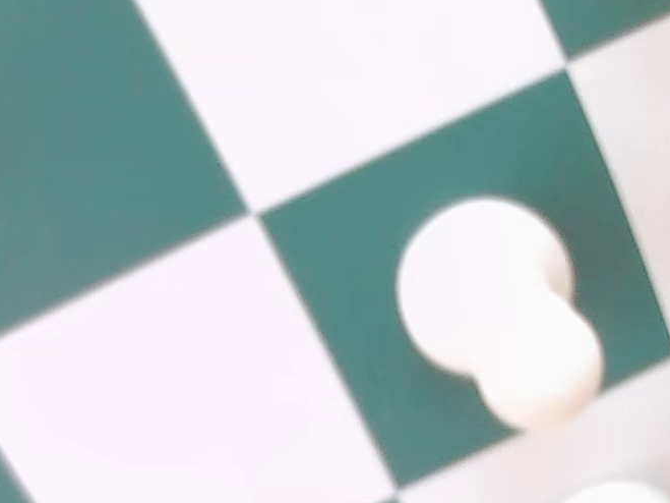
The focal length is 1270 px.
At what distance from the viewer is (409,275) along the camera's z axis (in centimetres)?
12.8

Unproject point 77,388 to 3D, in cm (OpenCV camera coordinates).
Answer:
(-2.7, 1.4, 13.0)

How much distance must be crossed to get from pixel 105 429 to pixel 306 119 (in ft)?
0.129

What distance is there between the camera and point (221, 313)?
0.129m

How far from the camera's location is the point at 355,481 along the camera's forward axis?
137mm

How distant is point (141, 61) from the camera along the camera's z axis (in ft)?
0.396

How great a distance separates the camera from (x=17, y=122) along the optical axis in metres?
0.121

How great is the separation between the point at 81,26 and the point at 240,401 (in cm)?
4.3

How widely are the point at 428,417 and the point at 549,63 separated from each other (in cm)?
4.1

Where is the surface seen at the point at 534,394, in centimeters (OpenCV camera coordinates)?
(1.7, 1.2, 10.5)

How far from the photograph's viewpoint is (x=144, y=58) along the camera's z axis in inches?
4.76

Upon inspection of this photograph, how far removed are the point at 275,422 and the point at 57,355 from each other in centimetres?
2.4

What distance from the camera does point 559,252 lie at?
12.8 centimetres

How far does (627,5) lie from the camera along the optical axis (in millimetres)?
125

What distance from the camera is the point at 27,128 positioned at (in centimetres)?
12.1

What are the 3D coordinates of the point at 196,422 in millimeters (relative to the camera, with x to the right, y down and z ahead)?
(-15, 18, 133)

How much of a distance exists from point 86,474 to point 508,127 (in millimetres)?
58
